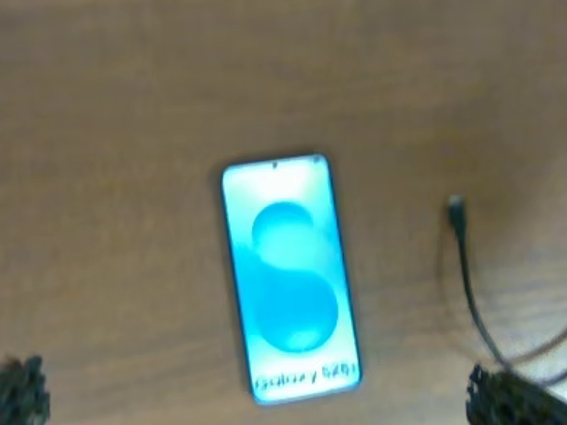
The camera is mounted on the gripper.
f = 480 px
### distance from camera to the surface at (213,400)?
0.310m.

### how far is the surface at (217,219) from the surface at (337,249) in real life
0.084m.

### If you measured straight from the surface at (287,345) to the surface at (25,130) with a ruler, what would you get?
0.227m.

### depth from camera for the surface at (337,249)
0.322m.

### From where this photo was taken, how far away is the surface at (25,130)?
0.311m.

